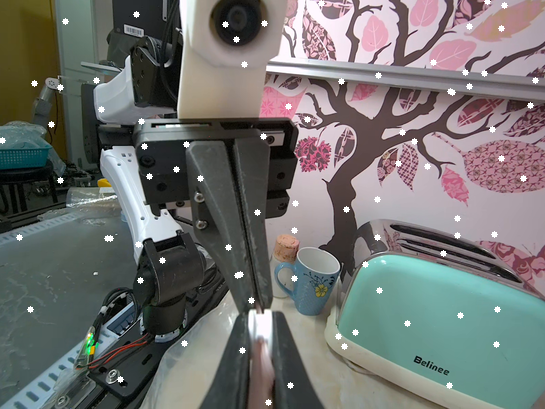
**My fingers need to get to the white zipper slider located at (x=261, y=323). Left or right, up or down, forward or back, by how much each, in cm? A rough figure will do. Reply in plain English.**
It needs 0 cm left, 1 cm up and 1 cm back.

